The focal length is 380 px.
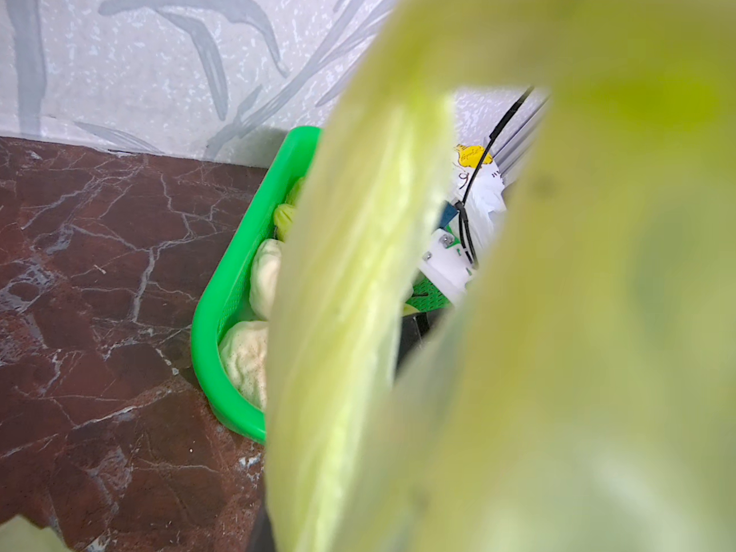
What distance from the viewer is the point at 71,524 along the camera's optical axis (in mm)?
212

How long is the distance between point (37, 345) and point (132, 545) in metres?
0.15

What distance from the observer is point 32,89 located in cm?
33.1

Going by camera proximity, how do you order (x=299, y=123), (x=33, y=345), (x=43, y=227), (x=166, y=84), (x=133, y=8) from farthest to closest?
(x=299, y=123), (x=166, y=84), (x=133, y=8), (x=43, y=227), (x=33, y=345)

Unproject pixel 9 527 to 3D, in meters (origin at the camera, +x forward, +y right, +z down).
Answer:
(0.193, -0.212, 0.141)

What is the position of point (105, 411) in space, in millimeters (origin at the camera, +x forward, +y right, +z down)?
(255, -194, 95)

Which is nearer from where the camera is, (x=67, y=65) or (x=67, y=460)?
(x=67, y=460)

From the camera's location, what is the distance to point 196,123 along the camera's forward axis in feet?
1.50

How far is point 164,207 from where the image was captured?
38.9 cm

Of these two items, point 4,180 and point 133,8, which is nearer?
point 4,180

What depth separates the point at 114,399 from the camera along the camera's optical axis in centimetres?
26.3

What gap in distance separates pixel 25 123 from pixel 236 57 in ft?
0.79

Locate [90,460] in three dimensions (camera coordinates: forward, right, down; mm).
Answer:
(235, -191, 120)

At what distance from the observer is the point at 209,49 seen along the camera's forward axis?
0.40 meters

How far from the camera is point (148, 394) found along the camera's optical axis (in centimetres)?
28.0

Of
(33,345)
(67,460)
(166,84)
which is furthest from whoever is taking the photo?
(166,84)

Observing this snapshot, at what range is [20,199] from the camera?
29.7 centimetres

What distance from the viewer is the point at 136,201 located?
37.1 centimetres

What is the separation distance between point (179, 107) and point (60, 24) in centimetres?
13.7

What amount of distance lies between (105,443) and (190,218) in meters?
0.23

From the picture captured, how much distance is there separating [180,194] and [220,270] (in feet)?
0.66

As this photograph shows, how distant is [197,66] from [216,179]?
12.2 cm
